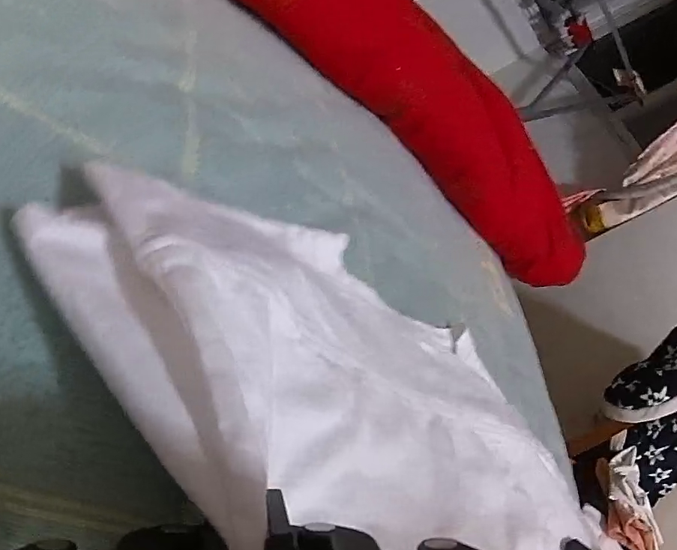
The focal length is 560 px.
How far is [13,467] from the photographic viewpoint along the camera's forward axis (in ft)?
0.335

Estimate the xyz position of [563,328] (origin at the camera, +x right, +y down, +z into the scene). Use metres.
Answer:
(0.775, 0.155, 1.802)

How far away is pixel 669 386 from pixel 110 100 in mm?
1257

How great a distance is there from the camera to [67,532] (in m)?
0.105

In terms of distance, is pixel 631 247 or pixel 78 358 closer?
pixel 78 358

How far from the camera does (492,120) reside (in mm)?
745

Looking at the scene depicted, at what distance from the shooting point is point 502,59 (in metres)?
2.573

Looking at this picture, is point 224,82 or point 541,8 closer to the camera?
point 224,82

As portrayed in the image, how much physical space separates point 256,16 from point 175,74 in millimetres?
212

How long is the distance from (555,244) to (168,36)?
2.541ft

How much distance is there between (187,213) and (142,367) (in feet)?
0.243

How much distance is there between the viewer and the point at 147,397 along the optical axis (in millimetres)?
122

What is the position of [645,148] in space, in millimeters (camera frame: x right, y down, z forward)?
(1244, -551, 1978)

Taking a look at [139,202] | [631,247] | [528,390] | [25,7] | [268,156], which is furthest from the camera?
[631,247]

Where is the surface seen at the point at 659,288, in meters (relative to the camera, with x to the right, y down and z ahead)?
(1.077, -0.001, 1.648)

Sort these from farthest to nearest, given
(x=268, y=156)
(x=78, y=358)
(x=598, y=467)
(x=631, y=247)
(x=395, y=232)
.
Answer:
(x=631, y=247) > (x=598, y=467) > (x=395, y=232) > (x=268, y=156) > (x=78, y=358)

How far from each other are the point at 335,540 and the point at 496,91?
0.838 metres

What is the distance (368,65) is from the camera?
54.0cm

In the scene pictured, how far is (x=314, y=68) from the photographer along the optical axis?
504 millimetres

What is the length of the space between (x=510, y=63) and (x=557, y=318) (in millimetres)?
1440

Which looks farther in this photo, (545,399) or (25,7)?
(545,399)

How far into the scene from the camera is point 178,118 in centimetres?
24.6

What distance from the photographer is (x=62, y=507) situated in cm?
10.7
